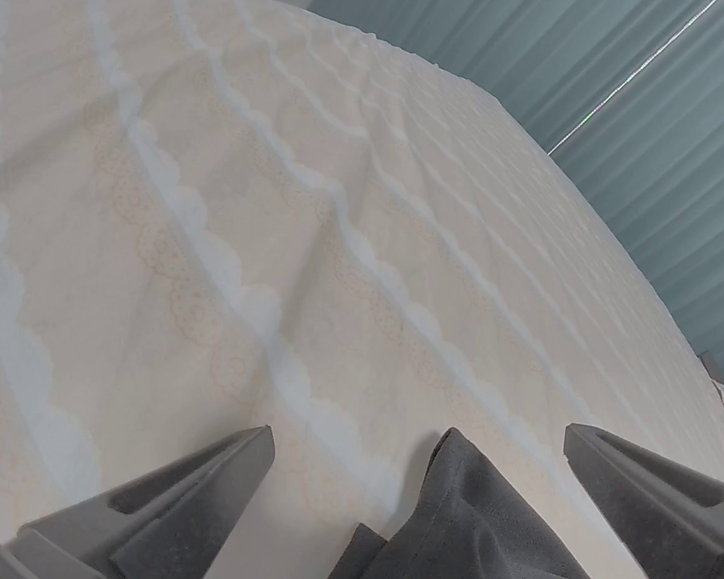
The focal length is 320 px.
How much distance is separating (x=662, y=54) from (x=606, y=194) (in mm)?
659

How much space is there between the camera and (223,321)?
113 millimetres

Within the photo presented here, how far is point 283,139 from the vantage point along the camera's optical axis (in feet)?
0.64

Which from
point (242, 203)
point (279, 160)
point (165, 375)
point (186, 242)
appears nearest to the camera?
point (165, 375)

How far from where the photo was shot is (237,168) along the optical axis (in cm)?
15.9

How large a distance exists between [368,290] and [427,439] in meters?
0.08

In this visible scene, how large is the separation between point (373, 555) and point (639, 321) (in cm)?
61.6

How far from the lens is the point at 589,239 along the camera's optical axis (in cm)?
53.3

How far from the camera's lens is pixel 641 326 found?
0.44 meters

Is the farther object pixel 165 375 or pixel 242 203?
pixel 242 203

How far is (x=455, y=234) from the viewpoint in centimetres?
23.6

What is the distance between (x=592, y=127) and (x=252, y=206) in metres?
1.49

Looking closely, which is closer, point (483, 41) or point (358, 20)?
point (483, 41)

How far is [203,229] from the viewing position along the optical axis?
129 mm

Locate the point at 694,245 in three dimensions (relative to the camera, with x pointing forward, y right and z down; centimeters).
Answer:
(92.9, 143.3, -18.3)

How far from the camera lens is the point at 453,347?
0.17 meters

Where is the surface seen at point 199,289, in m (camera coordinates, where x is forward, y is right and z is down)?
(0.115, -0.060, 0.000)

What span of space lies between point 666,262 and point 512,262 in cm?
145.0

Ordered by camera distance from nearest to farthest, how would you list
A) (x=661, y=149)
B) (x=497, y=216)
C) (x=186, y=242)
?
(x=186, y=242) < (x=497, y=216) < (x=661, y=149)

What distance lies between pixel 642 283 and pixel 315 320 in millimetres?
1017

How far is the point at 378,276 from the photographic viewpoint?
0.17m

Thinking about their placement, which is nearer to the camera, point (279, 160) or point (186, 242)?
point (186, 242)

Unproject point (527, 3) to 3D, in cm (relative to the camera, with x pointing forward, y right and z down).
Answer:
(96.3, 66.9, -125.8)
